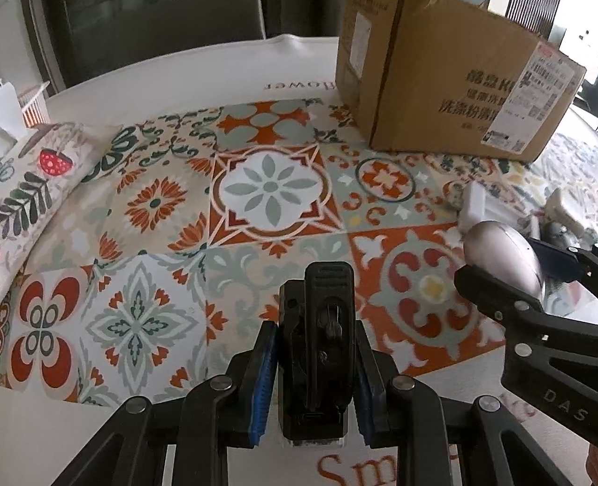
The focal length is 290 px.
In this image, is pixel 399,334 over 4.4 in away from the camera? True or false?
true
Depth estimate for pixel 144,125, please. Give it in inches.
About 11.0 in.
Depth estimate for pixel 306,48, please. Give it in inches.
I'd say 16.9 in.
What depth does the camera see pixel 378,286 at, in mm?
Roughly 171 mm from the viewpoint.
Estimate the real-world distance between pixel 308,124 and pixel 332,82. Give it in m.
About 0.117 m.
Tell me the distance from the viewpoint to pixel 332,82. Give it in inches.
13.2 in or so.
